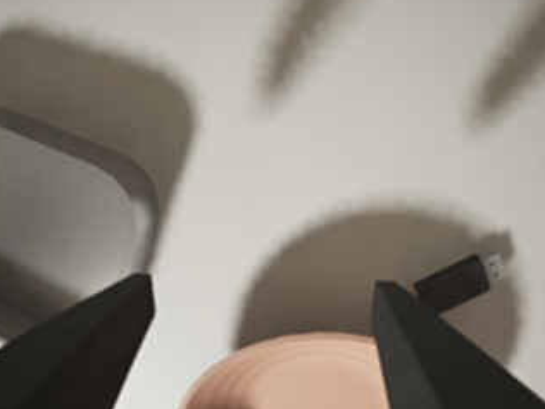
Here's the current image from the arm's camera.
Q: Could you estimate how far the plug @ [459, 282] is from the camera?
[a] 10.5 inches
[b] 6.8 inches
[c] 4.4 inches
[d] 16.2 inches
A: [b]
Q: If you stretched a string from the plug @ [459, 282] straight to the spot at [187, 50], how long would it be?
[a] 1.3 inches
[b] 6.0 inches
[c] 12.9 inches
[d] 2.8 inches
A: [b]
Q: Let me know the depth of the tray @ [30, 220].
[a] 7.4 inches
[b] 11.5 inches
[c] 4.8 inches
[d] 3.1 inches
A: [a]
